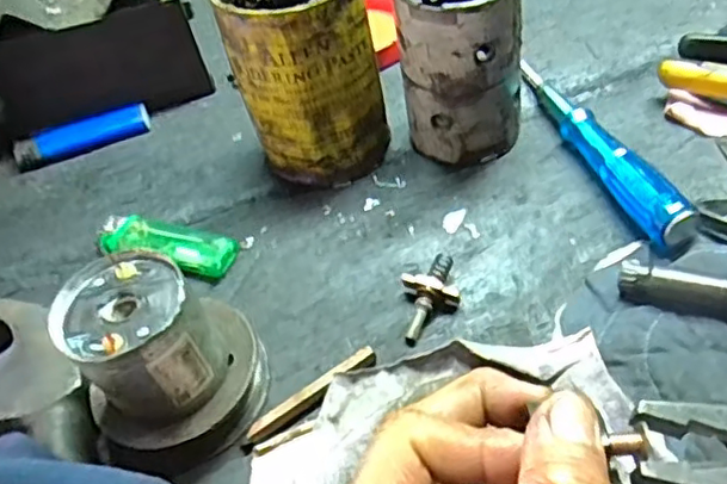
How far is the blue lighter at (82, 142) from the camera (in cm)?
46.0
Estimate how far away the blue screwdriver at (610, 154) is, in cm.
41.1
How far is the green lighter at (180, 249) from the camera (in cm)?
39.0
